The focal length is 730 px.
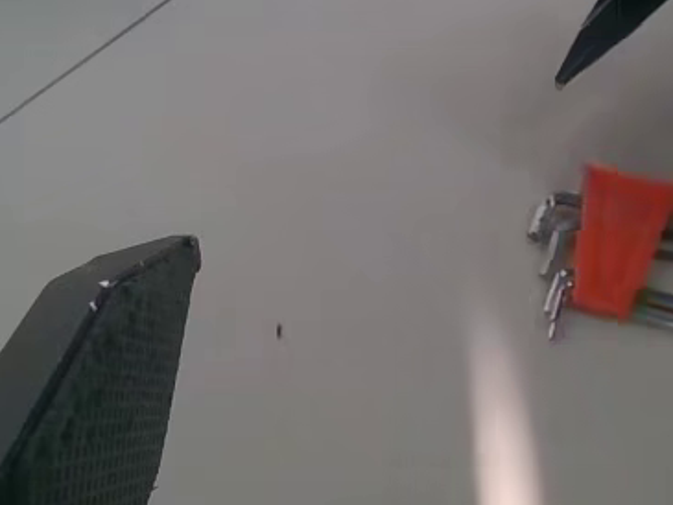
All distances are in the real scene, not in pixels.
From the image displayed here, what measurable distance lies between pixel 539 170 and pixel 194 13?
16.0cm

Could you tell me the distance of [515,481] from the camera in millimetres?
175

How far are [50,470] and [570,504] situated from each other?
0.451ft

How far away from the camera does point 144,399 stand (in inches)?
3.22

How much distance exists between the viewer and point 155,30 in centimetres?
29.5

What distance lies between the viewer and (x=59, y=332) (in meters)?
0.07

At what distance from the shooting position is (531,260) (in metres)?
0.21

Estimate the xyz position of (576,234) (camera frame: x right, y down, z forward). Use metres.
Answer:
(0.070, -0.005, 0.209)

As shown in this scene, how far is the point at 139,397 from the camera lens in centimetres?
8.1

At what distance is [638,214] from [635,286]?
0.02 metres

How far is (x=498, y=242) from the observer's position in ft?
0.70

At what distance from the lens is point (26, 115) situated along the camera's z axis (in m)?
0.28

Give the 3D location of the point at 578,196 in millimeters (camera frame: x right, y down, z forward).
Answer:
(73, -17, 216)

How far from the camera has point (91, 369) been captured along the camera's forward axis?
7.0cm

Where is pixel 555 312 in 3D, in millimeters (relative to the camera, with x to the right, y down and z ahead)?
(60, 16, 198)

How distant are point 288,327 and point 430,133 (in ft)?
0.27
